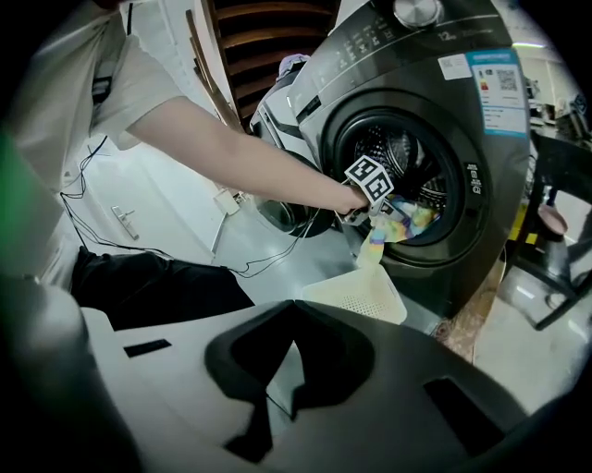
Operator: How much further away from here is the spot at (185, 222) than the spot at (325, 260)? I need it in cm. A rough figure will do. Tell me briefly.
Robot: 75 cm, approximately.
Operator: From this vantage point, how far off is the spot at (371, 186)? I need it in cm. A rough figure will do. Answer in a sentence.
Robot: I'd estimate 27 cm.
Operator: Estimate depth: the spot at (326, 227). I need it in cm. A rough figure will do. Answer in a sentence.
Robot: The depth is 66 cm.
Operator: The spot at (200, 212) is how far from the camera? I need it in cm. A rough figure will do. Tell me briefly.
Robot: 233 cm or so.
